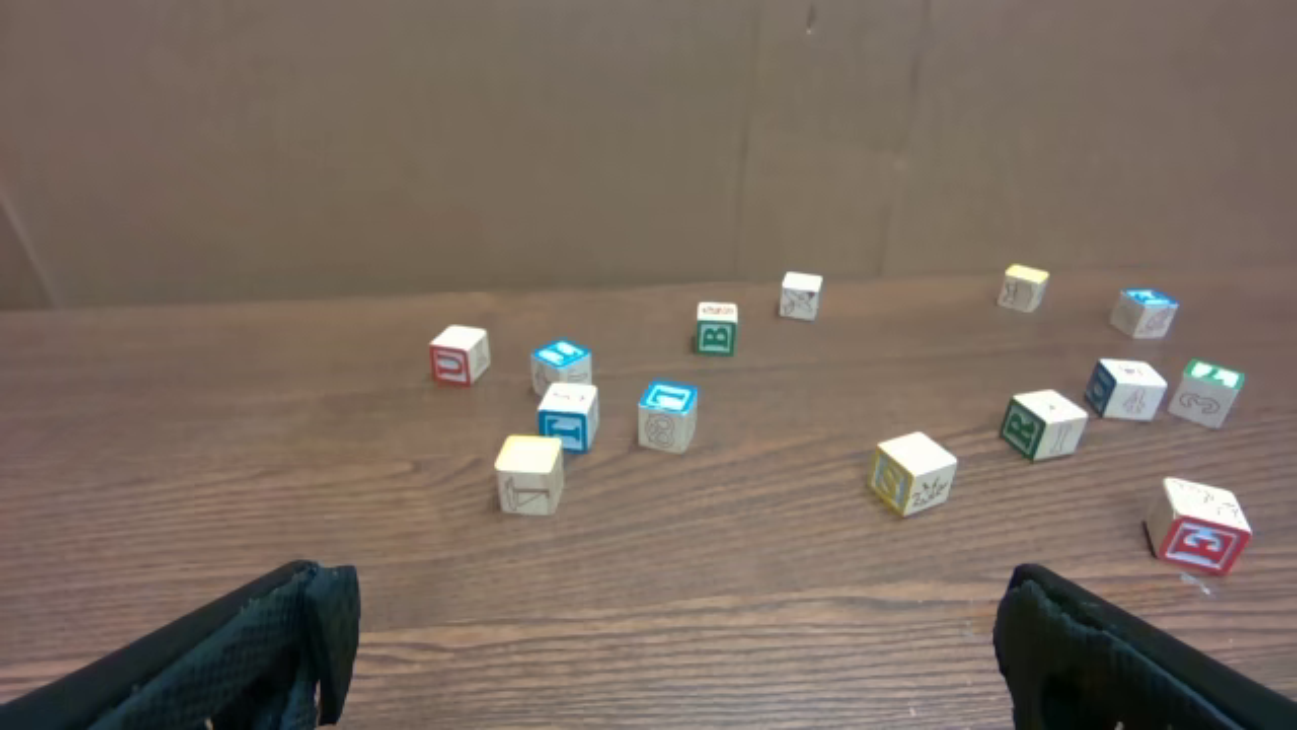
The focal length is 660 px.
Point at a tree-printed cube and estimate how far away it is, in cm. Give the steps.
Location: (1042, 426)
Opposite edges: (1031, 456), (1055, 392)
Size in the image = √((1055 - 1031)² + (456 - 392)²) = 68 px
True size ≈ 4.3 cm
Distance from the camera = focal length · true size / size in the image = 660 · 4.3 / 68 = 41.7 cm
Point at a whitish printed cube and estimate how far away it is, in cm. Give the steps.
Location: (1200, 534)
Opposite edges: (1188, 566), (1209, 488)
Size in the image = √((1209 - 1188)² + (566 - 488)²) = 81 px
True size ≈ 4.0 cm
Distance from the camera = focal length · true size / size in the image = 660 · 4.0 / 81 = 32.6 cm
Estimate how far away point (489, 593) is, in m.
0.306
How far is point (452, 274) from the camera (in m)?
0.632
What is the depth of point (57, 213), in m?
0.589
